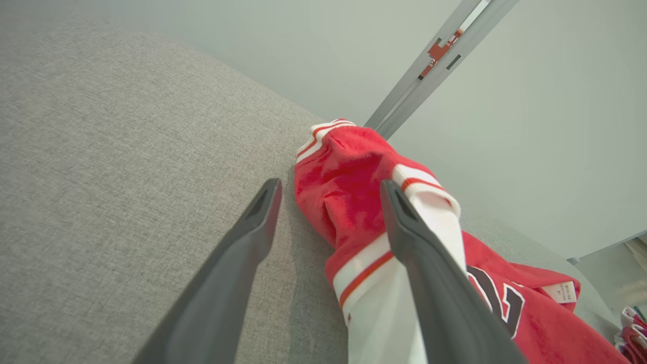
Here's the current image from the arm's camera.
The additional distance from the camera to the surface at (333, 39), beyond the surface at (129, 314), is 41.4 cm.
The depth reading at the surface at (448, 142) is 64.5 cm.
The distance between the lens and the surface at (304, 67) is 57.9 cm.
